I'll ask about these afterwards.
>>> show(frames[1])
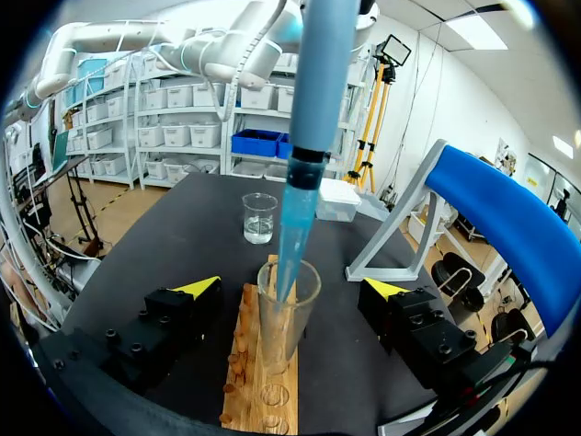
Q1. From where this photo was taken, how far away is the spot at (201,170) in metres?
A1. Approximately 1.87 m

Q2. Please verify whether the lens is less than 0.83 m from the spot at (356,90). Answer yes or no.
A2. No

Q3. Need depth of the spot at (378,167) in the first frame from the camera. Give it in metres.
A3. Approximately 2.28 m

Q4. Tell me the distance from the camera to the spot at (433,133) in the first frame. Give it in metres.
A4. Approximately 1.97 m

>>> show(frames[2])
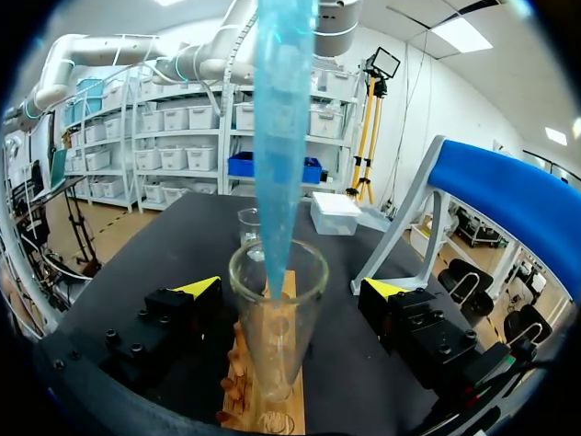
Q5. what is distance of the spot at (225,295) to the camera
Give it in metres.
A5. Approximately 0.27 m

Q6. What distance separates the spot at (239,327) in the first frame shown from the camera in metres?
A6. Approximately 0.21 m

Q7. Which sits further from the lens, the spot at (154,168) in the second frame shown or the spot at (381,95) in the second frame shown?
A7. The spot at (154,168) in the second frame shown

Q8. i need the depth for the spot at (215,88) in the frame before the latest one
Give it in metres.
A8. Approximately 1.38 m

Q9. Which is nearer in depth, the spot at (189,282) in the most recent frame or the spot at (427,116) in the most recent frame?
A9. The spot at (189,282) in the most recent frame

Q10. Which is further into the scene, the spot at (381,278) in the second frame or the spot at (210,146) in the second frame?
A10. The spot at (210,146) in the second frame

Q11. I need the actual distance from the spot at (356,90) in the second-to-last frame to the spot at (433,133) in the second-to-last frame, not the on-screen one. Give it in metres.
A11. Approximately 1.38 m

